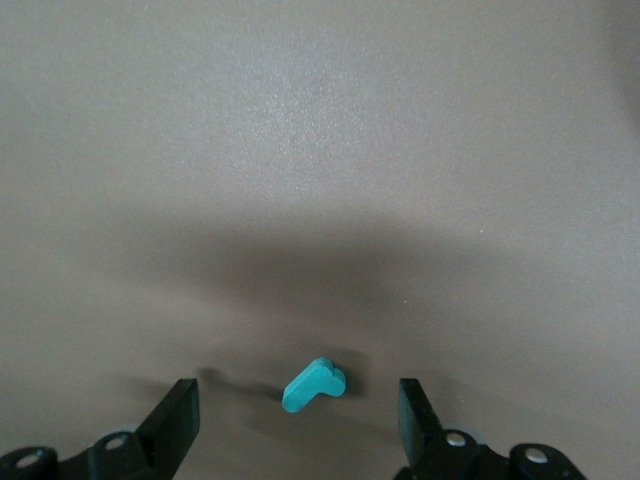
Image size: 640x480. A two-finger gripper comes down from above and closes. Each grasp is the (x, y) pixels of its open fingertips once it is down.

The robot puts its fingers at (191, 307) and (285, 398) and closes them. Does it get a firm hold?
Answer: No

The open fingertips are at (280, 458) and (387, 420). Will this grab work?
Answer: No

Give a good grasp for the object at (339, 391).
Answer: [[273, 414], [350, 354]]

